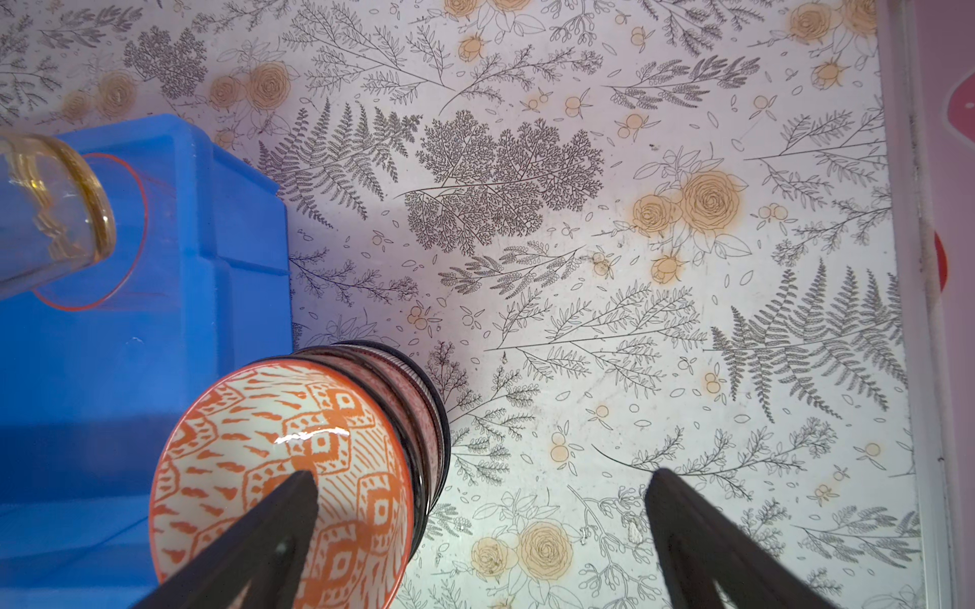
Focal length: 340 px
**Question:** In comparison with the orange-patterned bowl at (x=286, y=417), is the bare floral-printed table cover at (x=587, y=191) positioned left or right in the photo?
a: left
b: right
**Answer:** b

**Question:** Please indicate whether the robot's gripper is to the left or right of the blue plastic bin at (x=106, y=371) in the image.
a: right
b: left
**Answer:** a

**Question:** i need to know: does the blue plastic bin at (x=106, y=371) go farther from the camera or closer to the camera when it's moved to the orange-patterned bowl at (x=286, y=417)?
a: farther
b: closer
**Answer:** b

